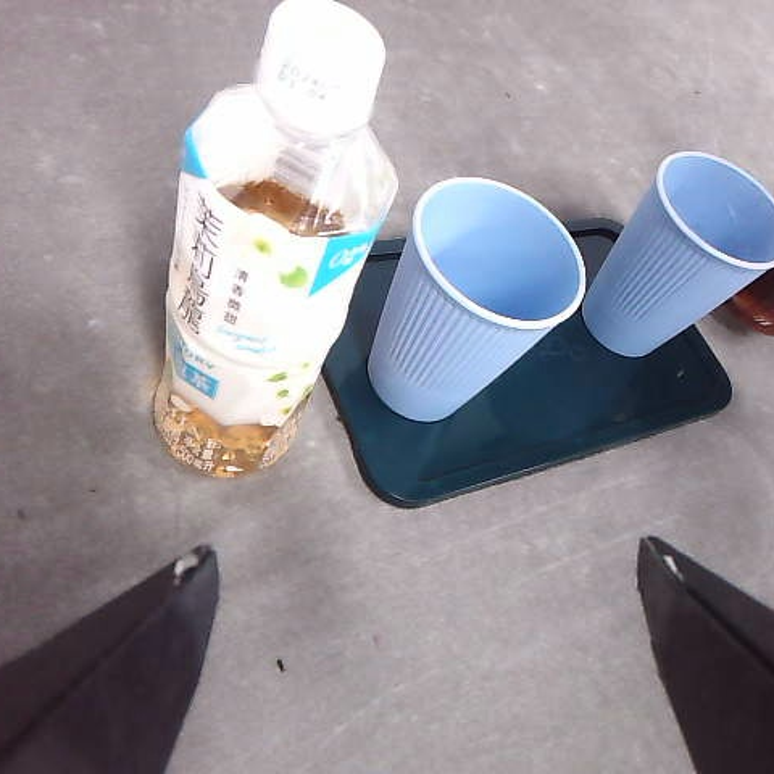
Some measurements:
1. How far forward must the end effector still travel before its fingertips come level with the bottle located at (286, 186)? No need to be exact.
approximately 0.11 m
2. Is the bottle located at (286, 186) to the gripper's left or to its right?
left
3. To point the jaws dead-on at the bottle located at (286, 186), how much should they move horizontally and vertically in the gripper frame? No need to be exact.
0.04 m left, 0.05 m up
